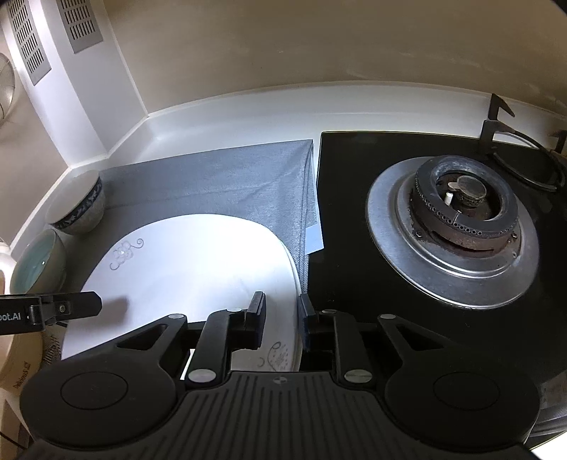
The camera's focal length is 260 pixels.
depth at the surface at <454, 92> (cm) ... 33.2
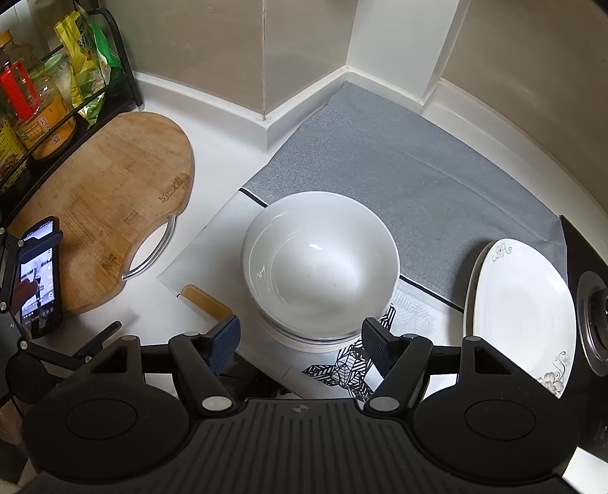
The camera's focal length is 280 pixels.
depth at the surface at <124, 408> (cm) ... 4.8
